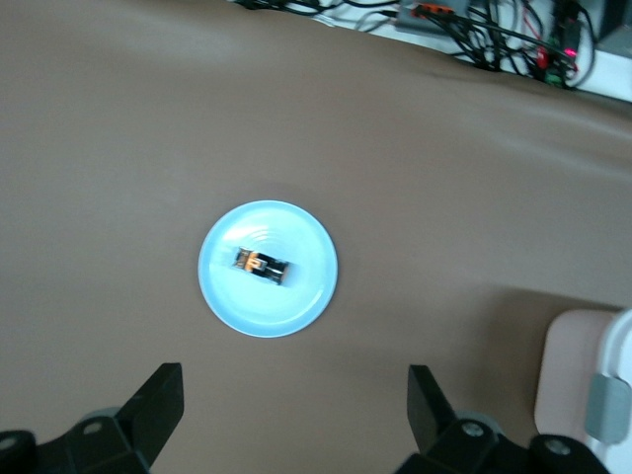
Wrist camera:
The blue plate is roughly 18.9 cm across.
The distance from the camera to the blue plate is 53.0 cm.
